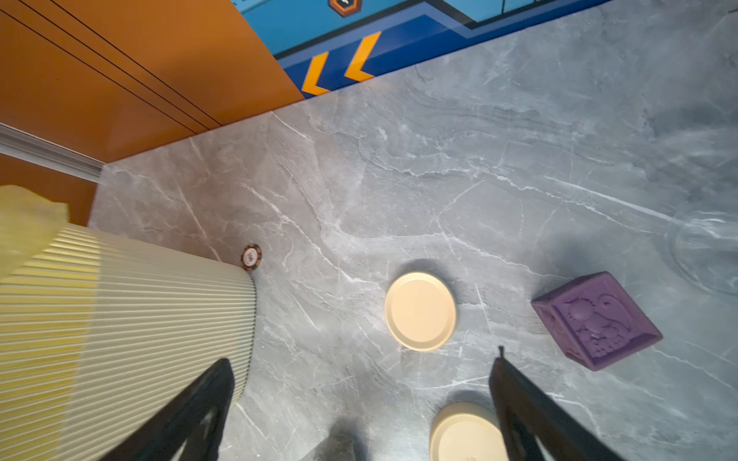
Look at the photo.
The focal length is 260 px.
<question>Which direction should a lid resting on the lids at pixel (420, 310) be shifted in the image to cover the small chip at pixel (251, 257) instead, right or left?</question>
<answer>Left</answer>
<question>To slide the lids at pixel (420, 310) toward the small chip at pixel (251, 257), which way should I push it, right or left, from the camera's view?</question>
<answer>Left</answer>
